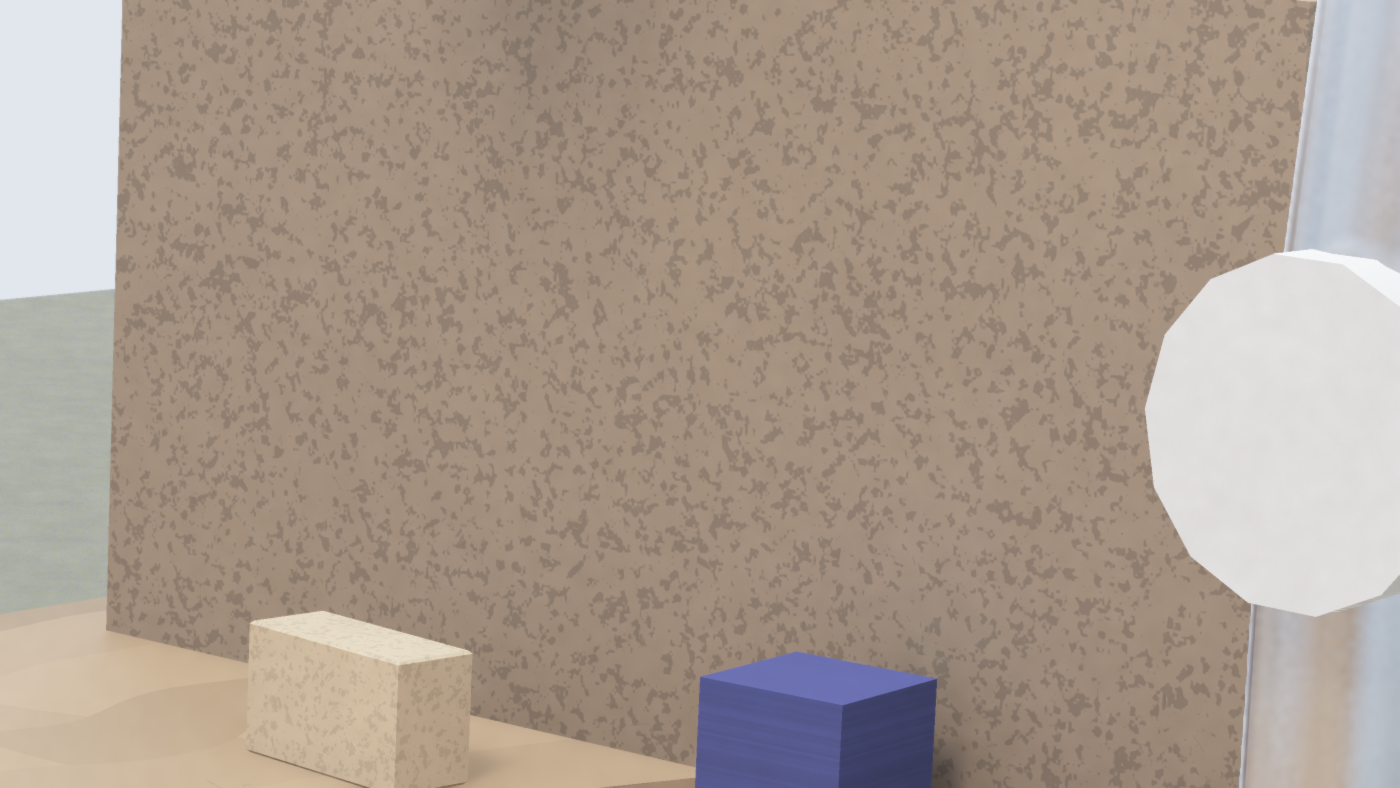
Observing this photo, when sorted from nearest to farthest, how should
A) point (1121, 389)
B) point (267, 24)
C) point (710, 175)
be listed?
point (1121, 389) → point (710, 175) → point (267, 24)

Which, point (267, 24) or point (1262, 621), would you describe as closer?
point (1262, 621)

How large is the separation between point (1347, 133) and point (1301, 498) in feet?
0.236

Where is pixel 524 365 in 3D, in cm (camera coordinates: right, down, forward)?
(-4.8, -0.8, 124.2)

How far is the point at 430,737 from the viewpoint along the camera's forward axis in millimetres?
1176

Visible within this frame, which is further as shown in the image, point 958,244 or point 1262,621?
point 958,244

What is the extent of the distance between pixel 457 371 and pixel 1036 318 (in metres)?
0.196

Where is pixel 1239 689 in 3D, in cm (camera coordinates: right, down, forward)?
(13.2, 7.2, 110.8)

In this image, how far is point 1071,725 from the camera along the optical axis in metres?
1.140

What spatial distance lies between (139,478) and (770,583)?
0.236 m

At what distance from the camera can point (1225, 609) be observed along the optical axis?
110.9 cm

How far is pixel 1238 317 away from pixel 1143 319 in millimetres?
226

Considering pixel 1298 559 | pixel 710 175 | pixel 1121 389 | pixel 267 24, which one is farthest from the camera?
pixel 267 24

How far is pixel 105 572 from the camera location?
189.55 inches

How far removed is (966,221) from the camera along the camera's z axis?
1.146 meters

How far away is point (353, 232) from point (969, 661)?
23.5 centimetres

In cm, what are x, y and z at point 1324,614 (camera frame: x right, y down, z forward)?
(12.2, 4.3, 88.4)

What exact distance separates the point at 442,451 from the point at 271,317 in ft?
0.241

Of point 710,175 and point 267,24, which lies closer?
point 710,175

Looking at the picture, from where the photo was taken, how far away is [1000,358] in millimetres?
1143

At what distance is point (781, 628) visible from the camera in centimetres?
119.5

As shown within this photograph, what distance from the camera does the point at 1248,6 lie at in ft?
3.571

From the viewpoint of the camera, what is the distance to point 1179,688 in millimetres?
1119
